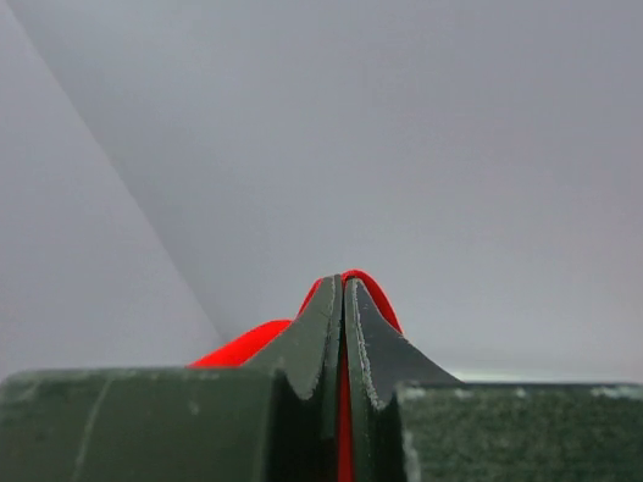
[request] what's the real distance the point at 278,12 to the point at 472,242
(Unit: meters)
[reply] 0.395
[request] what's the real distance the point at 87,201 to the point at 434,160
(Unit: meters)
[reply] 0.609
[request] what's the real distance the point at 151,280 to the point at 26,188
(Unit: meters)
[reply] 0.286
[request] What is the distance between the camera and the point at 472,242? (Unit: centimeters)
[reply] 66.8
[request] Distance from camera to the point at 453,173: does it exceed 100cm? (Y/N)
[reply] N
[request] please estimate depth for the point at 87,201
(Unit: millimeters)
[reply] 858
